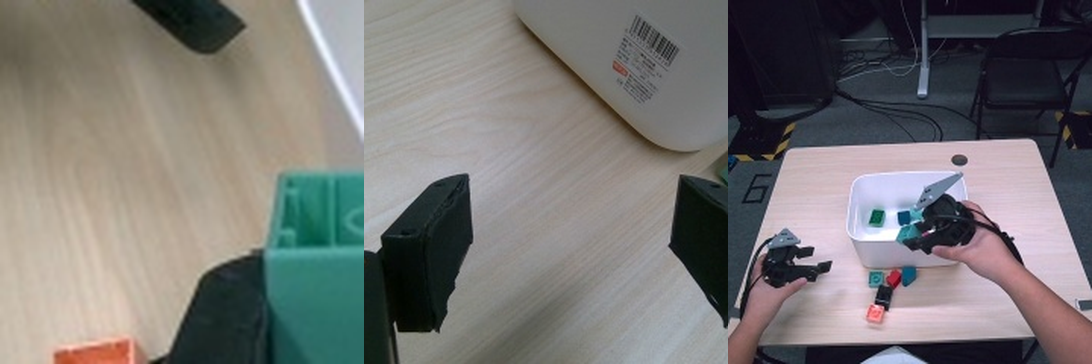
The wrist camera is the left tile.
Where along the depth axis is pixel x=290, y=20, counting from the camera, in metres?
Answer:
About 0.394 metres.
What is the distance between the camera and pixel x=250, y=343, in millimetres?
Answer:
About 78 millimetres.
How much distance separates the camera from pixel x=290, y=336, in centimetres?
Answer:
About 8.9 centimetres.
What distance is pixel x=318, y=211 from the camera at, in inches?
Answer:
About 4.5 inches.
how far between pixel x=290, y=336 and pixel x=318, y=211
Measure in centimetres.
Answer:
About 3.0 centimetres.
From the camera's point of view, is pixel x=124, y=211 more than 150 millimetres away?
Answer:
Yes.
